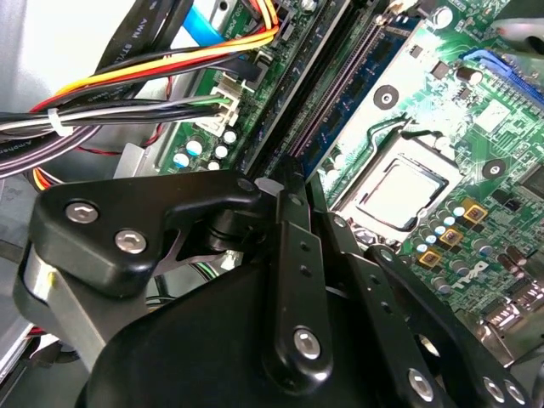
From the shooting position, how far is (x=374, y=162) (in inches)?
6.82

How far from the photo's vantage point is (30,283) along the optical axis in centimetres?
7.6

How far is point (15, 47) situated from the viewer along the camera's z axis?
166mm

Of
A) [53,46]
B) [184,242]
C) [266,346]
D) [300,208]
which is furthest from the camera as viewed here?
[53,46]

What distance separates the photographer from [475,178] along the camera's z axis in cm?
18.1

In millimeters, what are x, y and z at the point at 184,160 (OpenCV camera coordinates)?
(-43, -20, 168)

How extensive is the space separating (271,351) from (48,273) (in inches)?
2.00

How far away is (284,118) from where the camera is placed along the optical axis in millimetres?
160

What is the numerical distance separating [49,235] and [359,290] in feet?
0.244

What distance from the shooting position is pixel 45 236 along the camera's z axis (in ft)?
0.225

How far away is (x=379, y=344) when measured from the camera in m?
0.074

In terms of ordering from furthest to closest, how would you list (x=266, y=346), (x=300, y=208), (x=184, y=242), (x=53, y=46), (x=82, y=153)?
(x=82, y=153) → (x=53, y=46) → (x=300, y=208) → (x=184, y=242) → (x=266, y=346)

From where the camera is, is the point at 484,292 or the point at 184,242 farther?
the point at 484,292

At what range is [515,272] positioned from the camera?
213 mm

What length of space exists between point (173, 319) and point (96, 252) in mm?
20

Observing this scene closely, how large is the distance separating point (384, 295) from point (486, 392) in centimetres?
3.1

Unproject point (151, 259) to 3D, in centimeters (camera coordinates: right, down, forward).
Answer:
(-2.6, 1.3, 7.2)

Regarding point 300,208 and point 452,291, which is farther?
point 452,291

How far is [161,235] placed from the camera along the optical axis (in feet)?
0.260

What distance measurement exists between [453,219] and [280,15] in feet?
0.459

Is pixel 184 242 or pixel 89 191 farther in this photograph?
pixel 184 242

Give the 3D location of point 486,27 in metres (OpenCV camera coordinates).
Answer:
(0.093, -0.075, 0.144)
